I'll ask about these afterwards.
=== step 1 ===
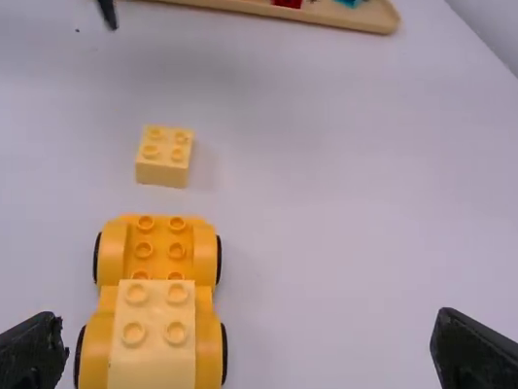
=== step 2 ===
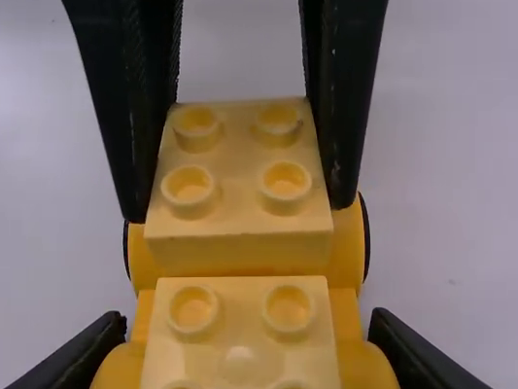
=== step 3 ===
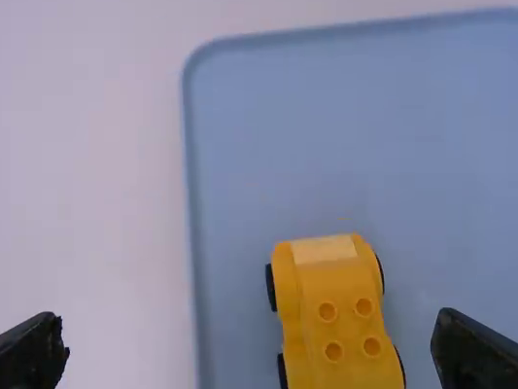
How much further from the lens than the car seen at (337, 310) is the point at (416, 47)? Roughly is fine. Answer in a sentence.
The additional distance from the camera to the point at (416, 47), beyond the car seen at (337, 310), is 11 centimeters.

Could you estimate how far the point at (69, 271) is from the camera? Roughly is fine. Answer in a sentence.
From the lens, the point at (69, 271) is about 24 centimeters away.

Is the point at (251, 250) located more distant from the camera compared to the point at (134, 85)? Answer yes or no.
No

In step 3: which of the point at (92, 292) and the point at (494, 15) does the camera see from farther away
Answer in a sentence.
When the point at (92, 292) and the point at (494, 15) are compared by camera distance, the farther is the point at (494, 15).

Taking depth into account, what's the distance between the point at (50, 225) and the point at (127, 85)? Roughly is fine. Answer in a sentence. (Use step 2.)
The distance of the point at (50, 225) from the point at (127, 85) is about 9 centimeters.

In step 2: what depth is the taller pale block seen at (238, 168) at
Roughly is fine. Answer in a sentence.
Relative to the camera, the taller pale block seen at (238, 168) sits at a depth of 7 centimeters.

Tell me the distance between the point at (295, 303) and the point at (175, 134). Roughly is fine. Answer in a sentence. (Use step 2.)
The real-world distance between the point at (295, 303) and the point at (175, 134) is approximately 4 centimeters.

